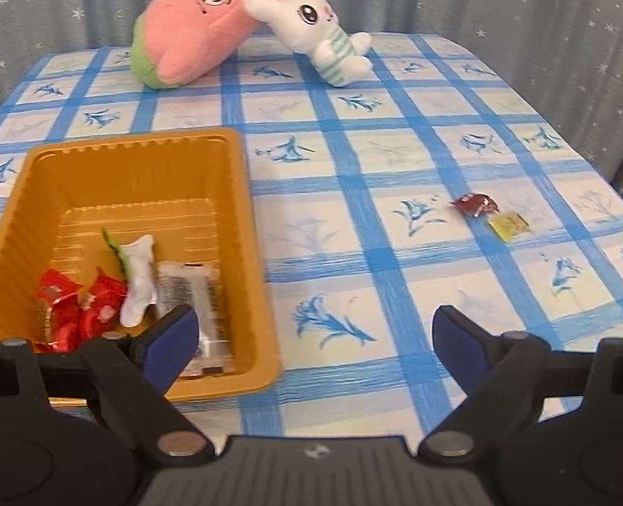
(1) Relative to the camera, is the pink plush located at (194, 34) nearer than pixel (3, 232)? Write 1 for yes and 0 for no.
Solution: 0
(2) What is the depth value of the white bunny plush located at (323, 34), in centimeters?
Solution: 56
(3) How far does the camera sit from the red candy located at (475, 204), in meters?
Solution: 0.45
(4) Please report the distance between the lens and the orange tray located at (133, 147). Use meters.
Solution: 0.41
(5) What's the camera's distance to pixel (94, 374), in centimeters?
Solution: 8
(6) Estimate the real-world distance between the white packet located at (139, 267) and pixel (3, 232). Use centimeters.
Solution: 12
